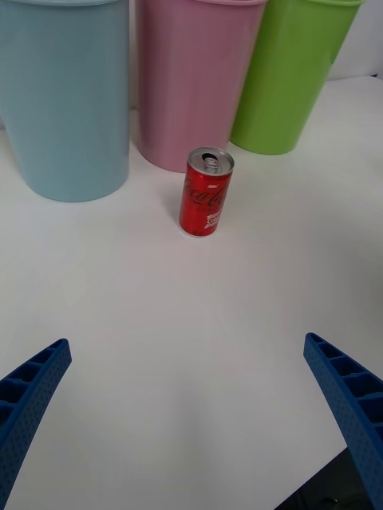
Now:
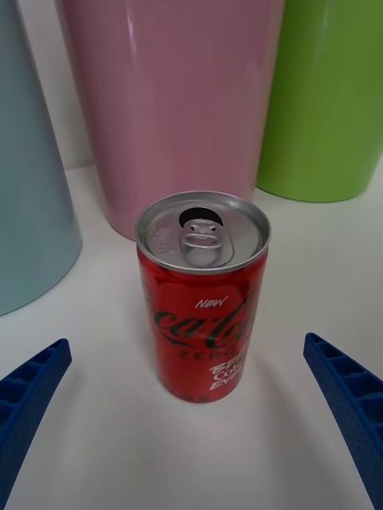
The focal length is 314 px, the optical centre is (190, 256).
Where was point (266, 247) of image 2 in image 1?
[232, 169]
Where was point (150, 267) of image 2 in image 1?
[192, 171]
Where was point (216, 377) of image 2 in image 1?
[208, 221]
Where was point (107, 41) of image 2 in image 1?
[168, 65]
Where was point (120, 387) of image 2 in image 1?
[164, 229]
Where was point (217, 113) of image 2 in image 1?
[216, 104]
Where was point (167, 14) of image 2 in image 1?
[200, 61]
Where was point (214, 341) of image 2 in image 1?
[210, 203]
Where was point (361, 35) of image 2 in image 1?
[293, 65]
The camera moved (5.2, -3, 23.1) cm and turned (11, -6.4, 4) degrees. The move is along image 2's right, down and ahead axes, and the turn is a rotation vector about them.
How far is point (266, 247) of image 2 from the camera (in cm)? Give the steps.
In image 1: (232, 169)
Lens distortion: small
With the camera's turn undone = (232, 169) rotated by (-11, 6.4, -4) degrees = (262, 226)
Shift in y = 226 − 247 = -21 px
Pixels from centre = 226 − 256 = -30 px
Depth = (focal length × move down − pixels from centre × move ahead) / shift = (314 × (-3) − (-30) × 23.1) / (-21) = (-942 − (-693)) / (-21) = -249 / (-21) = 11.9 cm
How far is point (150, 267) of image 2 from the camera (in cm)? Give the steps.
In image 1: (192, 171)
Lens distortion: small
With the camera's turn undone = (192, 171) rotated by (-11, 6.4, -4) degrees = (223, 232)
Shift in x = 223 − 150 = 73 px
Pixels from centre = 223 − 190 = 33 px
Depth = (focal length × move right − pixels from centre × move ahead) / shift = (314 × 5.2 − 33 × 23.1) / 73 = (1632.8 − 762.3) / 73 = 870.5 / 73 = 11.9 cm
